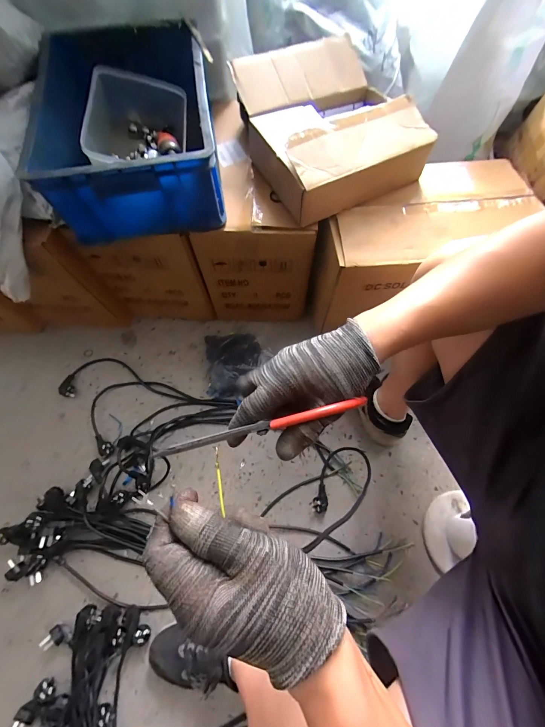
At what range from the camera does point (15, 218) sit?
526mm

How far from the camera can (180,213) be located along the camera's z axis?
1.705ft

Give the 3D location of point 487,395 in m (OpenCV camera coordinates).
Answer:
(0.292, 0.044, 0.391)

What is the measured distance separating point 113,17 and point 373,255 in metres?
0.754

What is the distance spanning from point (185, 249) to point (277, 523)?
2.160 feet

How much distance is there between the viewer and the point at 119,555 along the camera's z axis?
66.1 cm

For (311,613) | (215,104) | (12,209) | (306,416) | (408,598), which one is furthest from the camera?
(215,104)

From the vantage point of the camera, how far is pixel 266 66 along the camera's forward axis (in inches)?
22.27

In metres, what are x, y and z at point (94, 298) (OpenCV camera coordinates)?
(-0.454, -0.167, 0.735)

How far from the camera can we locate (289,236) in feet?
1.888

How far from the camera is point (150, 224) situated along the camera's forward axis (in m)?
0.535

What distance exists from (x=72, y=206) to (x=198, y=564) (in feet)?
1.859

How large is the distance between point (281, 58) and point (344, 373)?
0.663m

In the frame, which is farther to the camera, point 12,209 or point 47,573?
point 47,573

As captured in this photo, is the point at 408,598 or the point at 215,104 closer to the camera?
the point at 408,598

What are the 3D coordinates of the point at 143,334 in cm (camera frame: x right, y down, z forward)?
(-39.5, -8.8, 88.4)

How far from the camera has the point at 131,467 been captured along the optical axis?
0.710 meters

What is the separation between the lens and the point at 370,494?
71.4 cm

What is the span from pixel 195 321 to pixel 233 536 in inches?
30.39

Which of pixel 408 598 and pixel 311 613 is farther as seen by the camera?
pixel 408 598

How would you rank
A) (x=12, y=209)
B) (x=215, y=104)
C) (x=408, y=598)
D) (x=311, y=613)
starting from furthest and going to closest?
(x=215, y=104)
(x=408, y=598)
(x=12, y=209)
(x=311, y=613)

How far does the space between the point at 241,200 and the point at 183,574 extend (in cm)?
63.2

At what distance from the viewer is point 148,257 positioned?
2.082 feet
